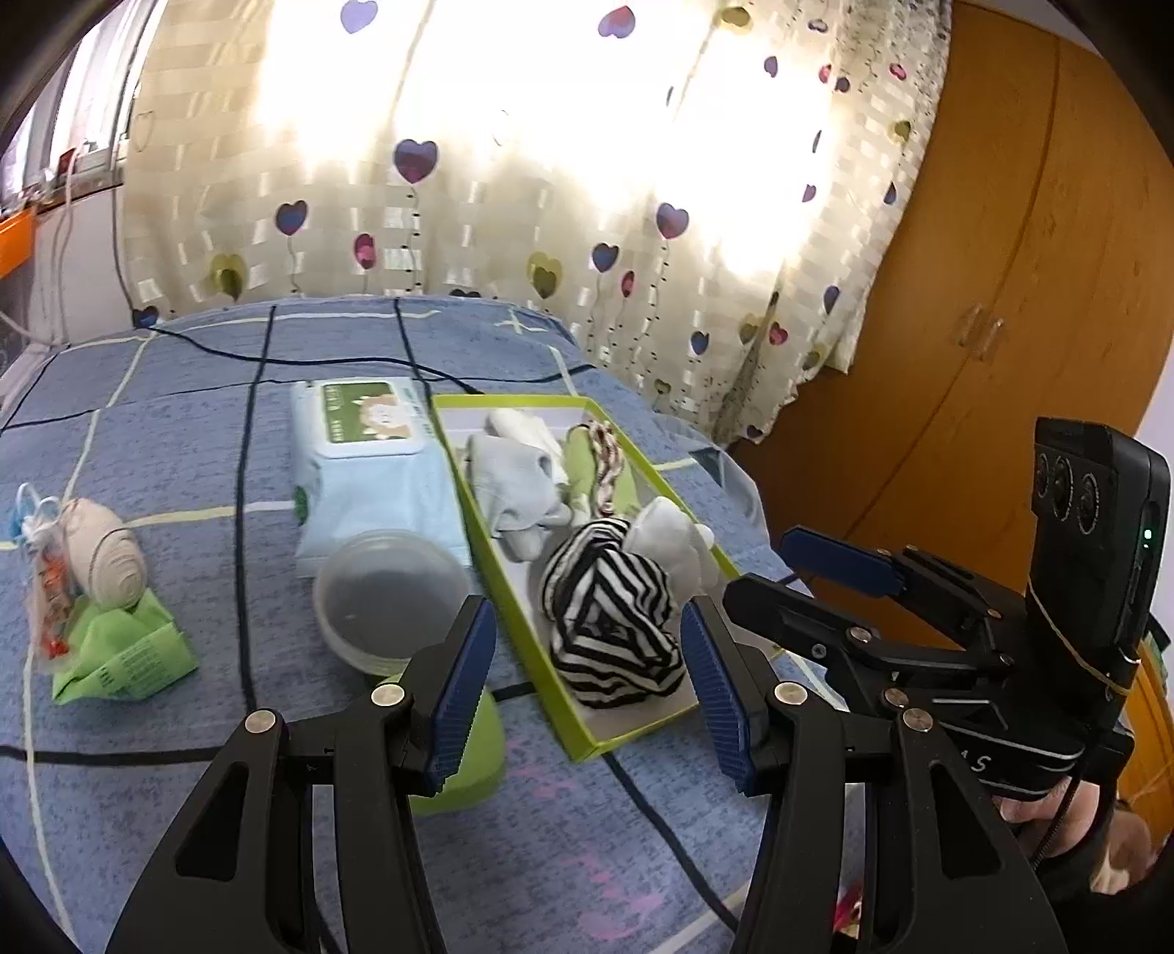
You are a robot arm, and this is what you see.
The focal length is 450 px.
> Which side should I shove the round plastic tub located at <389, 594> from, right or left, so it slides out of the frame across the more distant side edge?
left
> If something struck the round plastic tub located at <389, 594> on its left as seen in the photo, would the round plastic tub located at <389, 594> move toward the edge or the middle of the frame?
the middle
